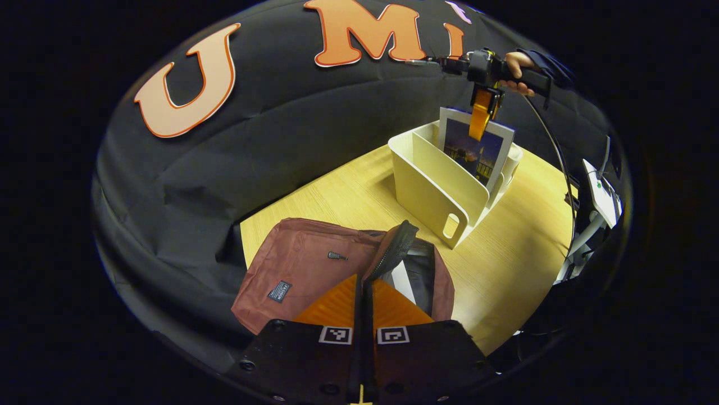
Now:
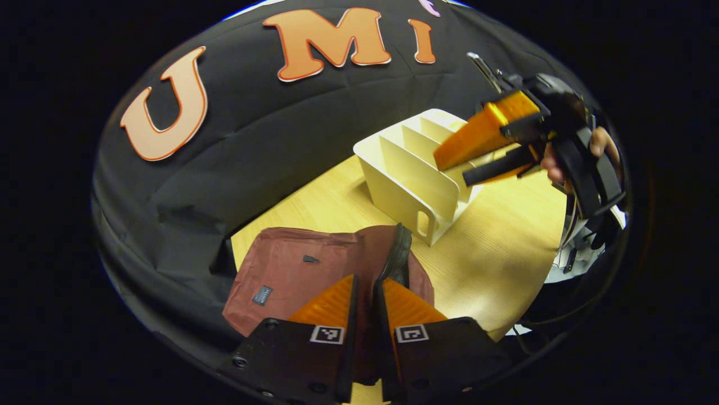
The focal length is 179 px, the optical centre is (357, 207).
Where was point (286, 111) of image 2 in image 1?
[318, 96]
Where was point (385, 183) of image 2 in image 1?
[417, 180]
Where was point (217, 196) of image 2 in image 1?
[231, 179]
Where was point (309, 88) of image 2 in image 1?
[344, 77]
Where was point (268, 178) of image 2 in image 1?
[288, 165]
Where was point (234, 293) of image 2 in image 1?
[246, 287]
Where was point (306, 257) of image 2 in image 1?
[332, 254]
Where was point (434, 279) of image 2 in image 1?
[455, 281]
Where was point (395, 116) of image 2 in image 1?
[422, 115]
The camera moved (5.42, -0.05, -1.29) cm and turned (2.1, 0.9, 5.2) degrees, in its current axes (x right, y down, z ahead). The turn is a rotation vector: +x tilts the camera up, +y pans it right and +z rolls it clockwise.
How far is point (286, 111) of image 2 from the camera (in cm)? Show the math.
Match in image 1: (318, 96)
Lens distortion: too large to triangulate
Depth ≈ 37.8 cm
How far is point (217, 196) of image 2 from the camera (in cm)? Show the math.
Match in image 1: (231, 179)
Lens distortion: too large to triangulate
Depth ≈ 41.5 cm
